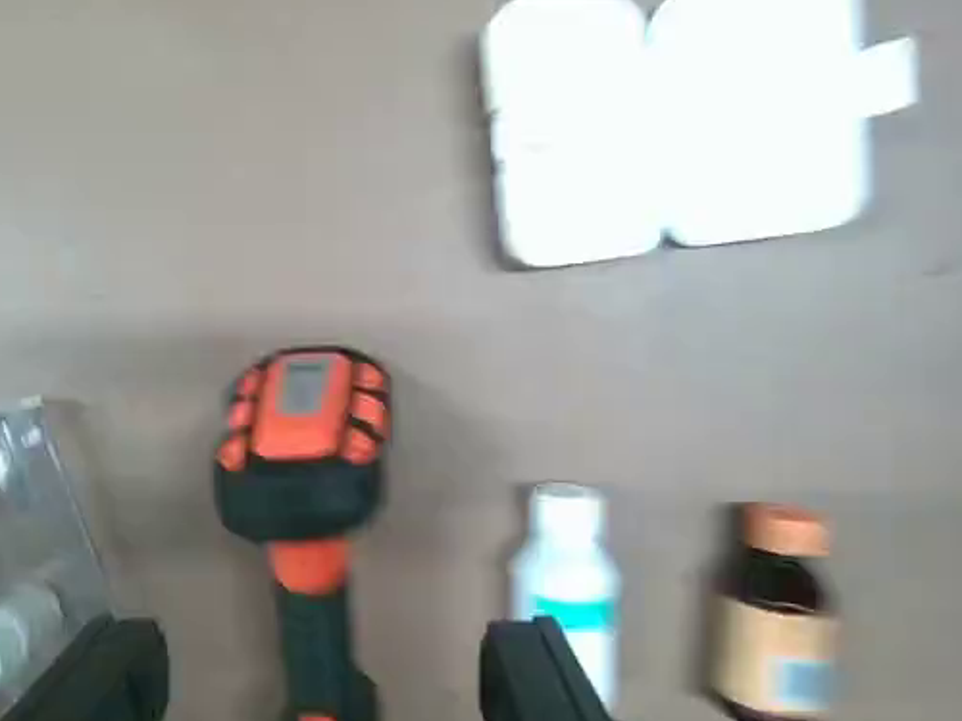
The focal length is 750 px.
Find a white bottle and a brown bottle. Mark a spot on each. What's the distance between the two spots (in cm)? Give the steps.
White bottle: pixel (570, 581), depth ~ 33.0 cm
Brown bottle: pixel (780, 629), depth ~ 32.9 cm
Difference across the image ~ 9.6 cm
Depth difference = 33.0 - 32.9 = 0.1 cm
Straight-line distance = sqrt(difference across the image**2 + depth difference**2) = sqrt(9.6**2 + 0.1**2) = 9.6 cm
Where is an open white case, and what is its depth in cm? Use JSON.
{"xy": [676, 106], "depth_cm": 32.0}
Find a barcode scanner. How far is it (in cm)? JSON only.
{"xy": [310, 568], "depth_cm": 28.8}
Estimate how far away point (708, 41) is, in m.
0.31
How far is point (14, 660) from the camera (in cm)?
34.1
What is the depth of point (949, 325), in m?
0.34
